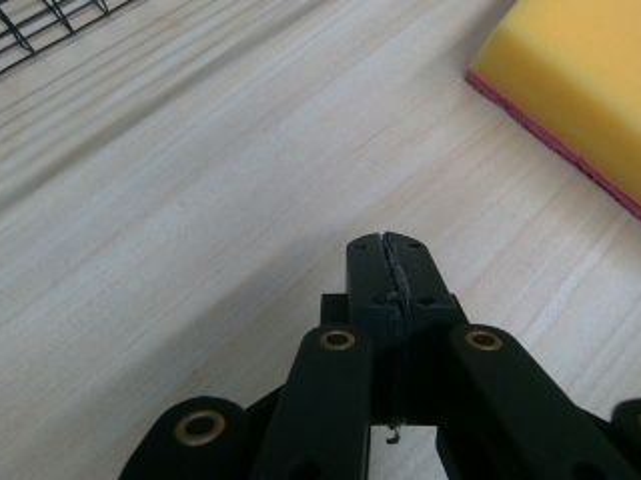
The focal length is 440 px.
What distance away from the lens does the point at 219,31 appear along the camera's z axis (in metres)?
0.15

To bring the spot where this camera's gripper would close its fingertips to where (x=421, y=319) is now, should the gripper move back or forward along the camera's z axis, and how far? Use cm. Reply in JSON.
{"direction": "back", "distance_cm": 3.7}

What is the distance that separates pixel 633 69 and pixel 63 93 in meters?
0.18

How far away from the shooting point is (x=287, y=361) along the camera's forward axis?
0.13 m

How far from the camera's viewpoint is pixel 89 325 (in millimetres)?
128

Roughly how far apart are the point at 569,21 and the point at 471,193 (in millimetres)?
61

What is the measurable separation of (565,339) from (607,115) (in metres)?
0.07

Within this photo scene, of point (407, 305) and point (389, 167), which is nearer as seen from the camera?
point (407, 305)

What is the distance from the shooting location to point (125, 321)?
12.9 centimetres

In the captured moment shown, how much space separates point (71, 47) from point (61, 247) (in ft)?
0.22

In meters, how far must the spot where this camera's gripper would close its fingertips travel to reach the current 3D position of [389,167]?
0.05

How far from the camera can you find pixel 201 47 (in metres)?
0.15

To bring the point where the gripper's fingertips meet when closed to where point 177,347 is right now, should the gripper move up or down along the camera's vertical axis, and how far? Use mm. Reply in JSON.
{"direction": "down", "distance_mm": 24}

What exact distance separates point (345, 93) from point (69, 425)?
0.432 feet

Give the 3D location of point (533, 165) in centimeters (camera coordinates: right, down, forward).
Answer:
(7.8, -2.7, 15.3)

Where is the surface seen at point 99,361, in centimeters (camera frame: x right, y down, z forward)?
(-6.2, 3.4, 12.6)

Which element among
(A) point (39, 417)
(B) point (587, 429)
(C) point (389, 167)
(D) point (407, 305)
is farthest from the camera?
(C) point (389, 167)

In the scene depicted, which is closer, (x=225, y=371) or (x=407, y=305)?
(x=407, y=305)

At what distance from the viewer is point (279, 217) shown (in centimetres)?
14.0

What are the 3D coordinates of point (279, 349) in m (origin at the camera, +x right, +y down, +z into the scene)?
(-0.012, 0.033, 0.131)

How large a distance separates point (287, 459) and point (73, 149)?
5.03 inches

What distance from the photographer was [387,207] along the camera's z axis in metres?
0.14

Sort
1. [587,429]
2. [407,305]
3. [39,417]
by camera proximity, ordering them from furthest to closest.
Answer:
[39,417] → [407,305] → [587,429]

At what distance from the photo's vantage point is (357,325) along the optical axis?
7.8 centimetres

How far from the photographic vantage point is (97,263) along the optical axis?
132 mm

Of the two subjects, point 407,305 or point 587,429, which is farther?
point 407,305

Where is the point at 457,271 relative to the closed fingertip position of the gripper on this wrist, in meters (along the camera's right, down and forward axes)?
(0.029, 0.003, 0.028)
